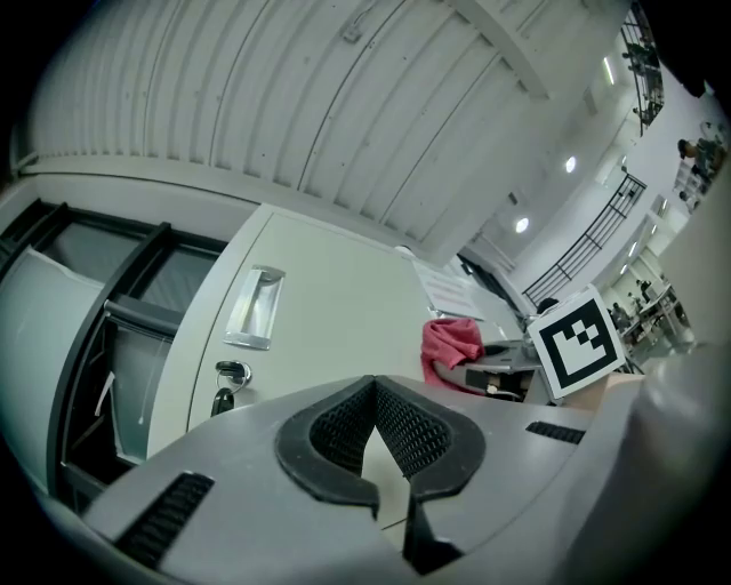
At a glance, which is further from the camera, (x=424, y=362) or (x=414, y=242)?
(x=414, y=242)

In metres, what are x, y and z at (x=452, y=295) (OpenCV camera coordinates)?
(0.206, 0.010, 0.407)

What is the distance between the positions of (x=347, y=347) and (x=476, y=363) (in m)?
0.14

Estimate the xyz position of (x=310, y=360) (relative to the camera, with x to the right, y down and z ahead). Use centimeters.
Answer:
(-5.7, 6.6, 15.5)

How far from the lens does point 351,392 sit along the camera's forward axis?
0.09m

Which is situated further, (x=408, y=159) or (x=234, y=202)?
(x=408, y=159)

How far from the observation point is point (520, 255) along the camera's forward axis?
16.023ft

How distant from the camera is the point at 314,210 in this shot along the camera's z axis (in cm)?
111.4

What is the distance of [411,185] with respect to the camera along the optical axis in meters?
1.23

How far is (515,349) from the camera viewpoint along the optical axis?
153mm

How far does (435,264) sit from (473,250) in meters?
3.74

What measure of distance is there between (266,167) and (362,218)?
2.702ft

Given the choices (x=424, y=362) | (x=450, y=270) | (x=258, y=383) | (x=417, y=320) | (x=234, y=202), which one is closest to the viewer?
(x=258, y=383)

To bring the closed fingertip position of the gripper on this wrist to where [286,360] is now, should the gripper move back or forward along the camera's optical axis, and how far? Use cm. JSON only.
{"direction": "forward", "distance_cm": 3.3}

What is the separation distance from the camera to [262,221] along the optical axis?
0.823 ft

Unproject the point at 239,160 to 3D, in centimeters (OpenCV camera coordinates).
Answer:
(-91.4, -92.0, 86.9)

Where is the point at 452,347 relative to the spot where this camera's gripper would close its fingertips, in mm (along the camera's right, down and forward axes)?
(79, 6, 57)

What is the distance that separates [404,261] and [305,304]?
0.895 feet

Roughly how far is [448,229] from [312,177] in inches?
46.09

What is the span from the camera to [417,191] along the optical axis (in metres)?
1.27

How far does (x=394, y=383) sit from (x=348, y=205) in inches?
56.09

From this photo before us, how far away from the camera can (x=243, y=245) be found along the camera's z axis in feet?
0.66

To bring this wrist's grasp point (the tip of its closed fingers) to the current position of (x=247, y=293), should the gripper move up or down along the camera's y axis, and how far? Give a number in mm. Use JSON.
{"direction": "up", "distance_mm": 52}

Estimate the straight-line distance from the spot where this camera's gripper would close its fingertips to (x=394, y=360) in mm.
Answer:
99

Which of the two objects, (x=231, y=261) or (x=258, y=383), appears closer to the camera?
(x=258, y=383)

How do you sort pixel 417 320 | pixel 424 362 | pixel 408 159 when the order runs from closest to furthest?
1. pixel 424 362
2. pixel 417 320
3. pixel 408 159

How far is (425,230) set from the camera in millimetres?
1559
